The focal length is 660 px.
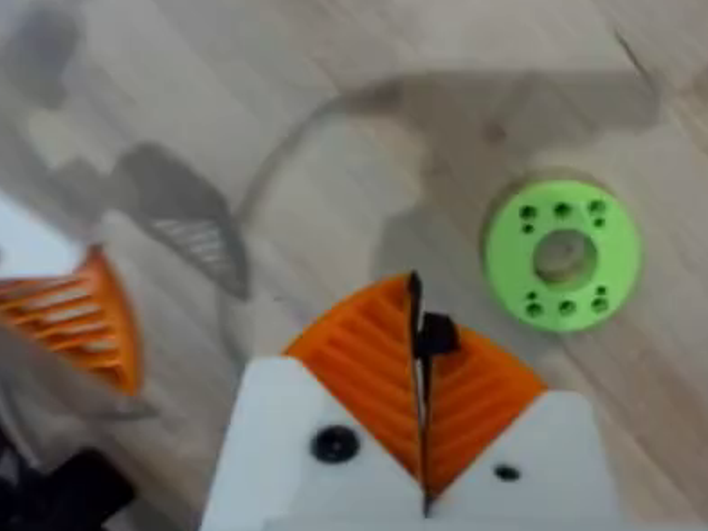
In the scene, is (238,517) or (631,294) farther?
(631,294)

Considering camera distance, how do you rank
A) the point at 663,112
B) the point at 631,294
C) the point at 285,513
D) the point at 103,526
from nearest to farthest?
the point at 285,513 → the point at 663,112 → the point at 631,294 → the point at 103,526

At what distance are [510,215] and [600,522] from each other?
26.3 centimetres

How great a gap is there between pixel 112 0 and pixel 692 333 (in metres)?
0.38

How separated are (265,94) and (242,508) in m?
0.28

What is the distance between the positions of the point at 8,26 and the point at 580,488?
0.38 metres

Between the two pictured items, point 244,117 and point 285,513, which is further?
point 244,117

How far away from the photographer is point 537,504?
0.420 ft

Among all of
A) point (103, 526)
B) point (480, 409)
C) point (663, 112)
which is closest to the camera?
point (480, 409)

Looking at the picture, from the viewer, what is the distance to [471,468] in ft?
0.46

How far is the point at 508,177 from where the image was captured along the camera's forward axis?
37.3cm

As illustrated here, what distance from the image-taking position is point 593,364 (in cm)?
39.9

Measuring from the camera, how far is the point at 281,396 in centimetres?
15.6

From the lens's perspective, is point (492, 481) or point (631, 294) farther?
point (631, 294)

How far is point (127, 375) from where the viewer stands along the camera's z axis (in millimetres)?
253

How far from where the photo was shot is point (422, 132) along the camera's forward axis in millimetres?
370

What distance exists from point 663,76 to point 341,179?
0.617ft

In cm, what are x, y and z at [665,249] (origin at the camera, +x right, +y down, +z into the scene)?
(18.5, -1.0, 37.6)

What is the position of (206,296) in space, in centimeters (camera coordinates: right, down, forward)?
(-8.8, 1.9, 40.5)

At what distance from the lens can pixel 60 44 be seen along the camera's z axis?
374mm

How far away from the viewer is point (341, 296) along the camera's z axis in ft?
1.31

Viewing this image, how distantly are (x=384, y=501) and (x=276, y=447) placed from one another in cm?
2.8

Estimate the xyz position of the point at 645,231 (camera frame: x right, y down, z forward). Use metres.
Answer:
(0.172, -0.020, 0.375)
